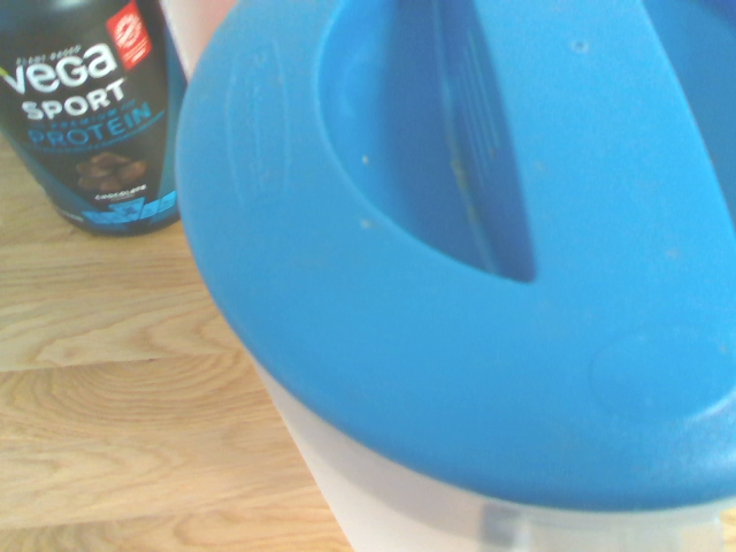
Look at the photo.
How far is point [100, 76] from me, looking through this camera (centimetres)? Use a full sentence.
In camera coordinates, point [100, 76] has a depth of 38.7 centimetres.

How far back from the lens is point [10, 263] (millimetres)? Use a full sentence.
The estimated depth of point [10, 263] from the camera is 497 millimetres.

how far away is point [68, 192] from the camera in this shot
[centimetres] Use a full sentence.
From where the picture was taken, point [68, 192] is about 45.5 centimetres away.

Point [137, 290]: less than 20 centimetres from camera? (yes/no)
No.

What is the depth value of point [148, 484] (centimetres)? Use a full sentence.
The range from the camera to point [148, 484] is 41.3 centimetres.

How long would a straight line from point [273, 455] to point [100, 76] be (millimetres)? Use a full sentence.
The distance of point [273, 455] from point [100, 76] is about 239 millimetres.

